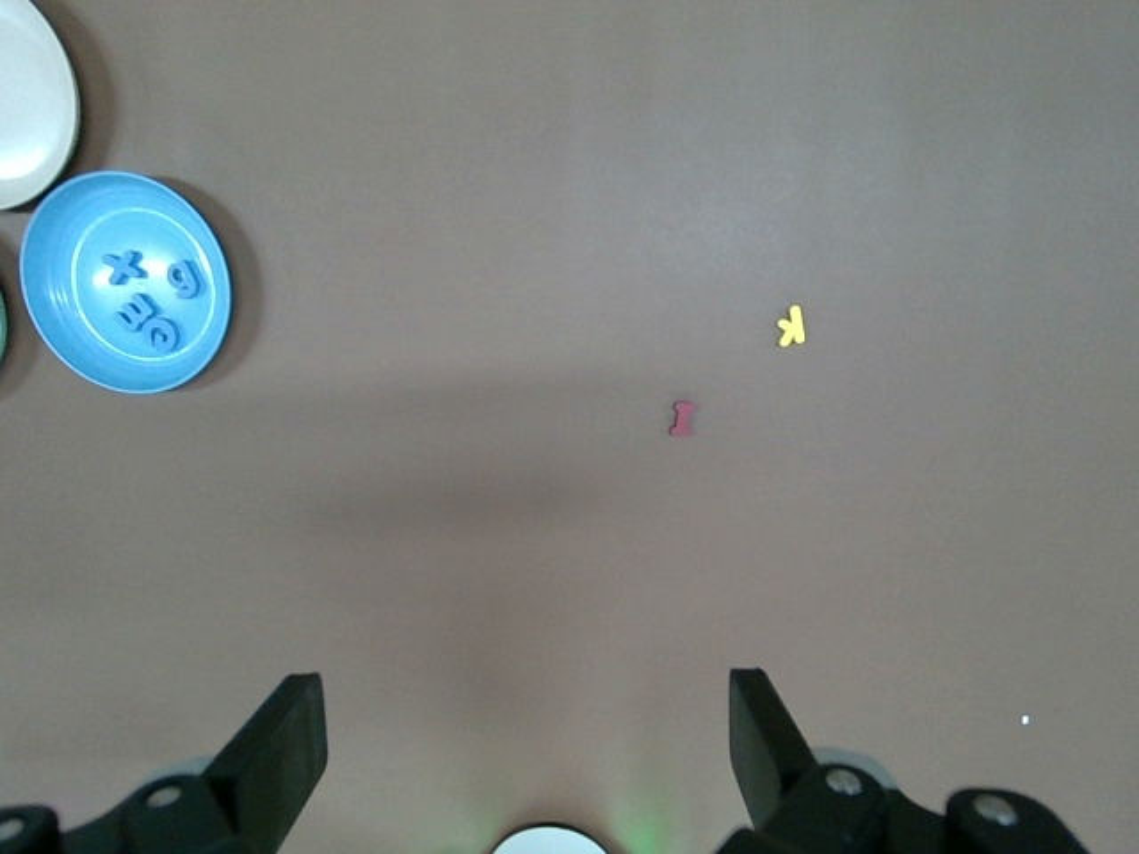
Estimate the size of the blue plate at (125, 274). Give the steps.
Real span ≈ 20.0 cm
Edge pixels: (43, 200), (207, 363)
Span in pixels = √((207 − 43)² + (363 − 200)²) = 231 px
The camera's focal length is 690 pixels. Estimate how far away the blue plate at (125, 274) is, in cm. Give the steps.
Depth = focal length × real span ÷ span in pixels = 690 × 20.0 ÷ 231 = 59.7 cm
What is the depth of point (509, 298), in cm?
62.2
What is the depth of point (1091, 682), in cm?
65.9
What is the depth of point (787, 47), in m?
0.56
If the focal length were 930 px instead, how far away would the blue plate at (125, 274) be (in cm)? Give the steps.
Depth = focal length × real span ÷ span in pixels = 930 × 20.0 ÷ 231 = 80.5 cm
